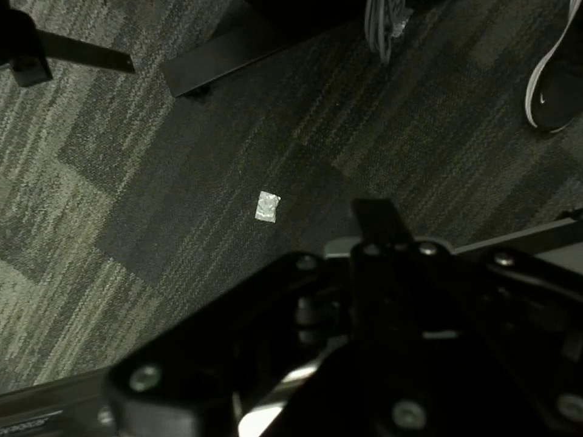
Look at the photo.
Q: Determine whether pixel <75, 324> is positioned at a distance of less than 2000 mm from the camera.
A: Yes.
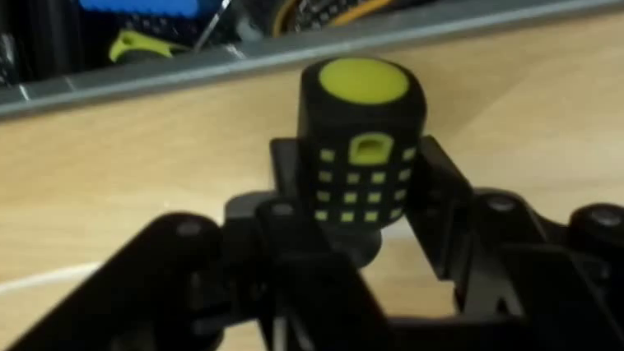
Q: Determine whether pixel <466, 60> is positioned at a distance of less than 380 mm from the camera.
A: Yes.
